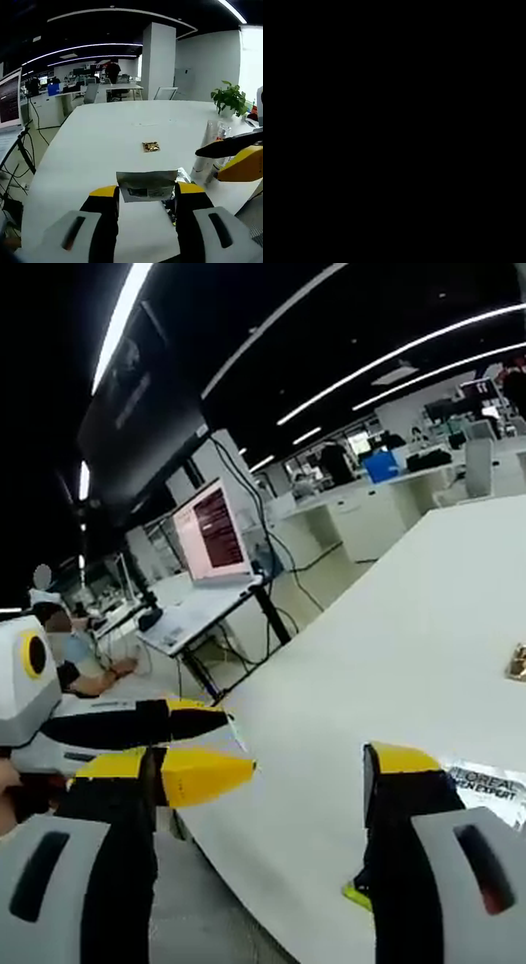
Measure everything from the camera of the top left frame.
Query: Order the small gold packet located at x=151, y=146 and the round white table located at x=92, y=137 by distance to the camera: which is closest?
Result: small gold packet
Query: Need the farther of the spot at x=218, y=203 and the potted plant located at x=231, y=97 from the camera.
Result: potted plant located at x=231, y=97
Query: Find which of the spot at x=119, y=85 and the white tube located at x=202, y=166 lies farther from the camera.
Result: spot at x=119, y=85
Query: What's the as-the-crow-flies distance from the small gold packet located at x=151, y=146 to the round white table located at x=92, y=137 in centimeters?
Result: 27.7
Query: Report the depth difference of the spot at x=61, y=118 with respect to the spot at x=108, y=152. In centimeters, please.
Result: 200.3
